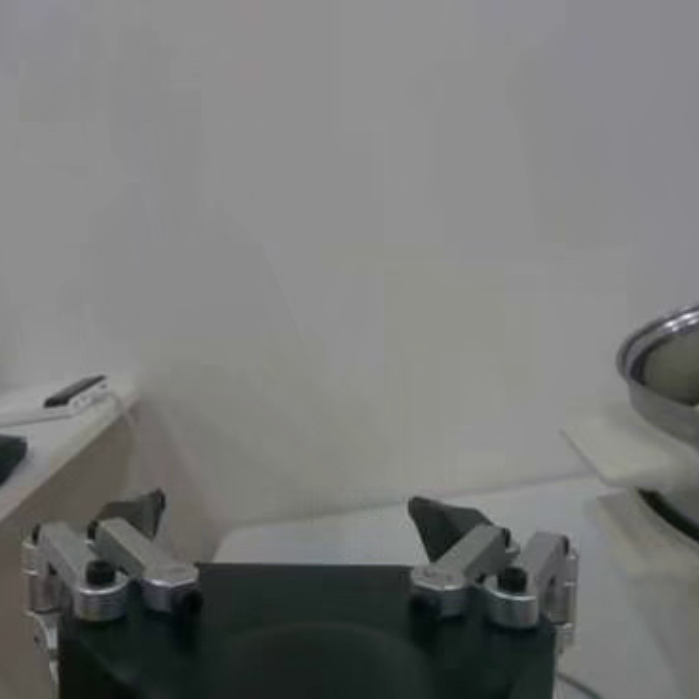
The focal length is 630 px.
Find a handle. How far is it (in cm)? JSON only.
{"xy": [644, 460], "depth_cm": 30.9}
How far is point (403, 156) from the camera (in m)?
0.65
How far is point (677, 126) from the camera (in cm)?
59.7
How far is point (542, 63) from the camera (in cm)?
60.7
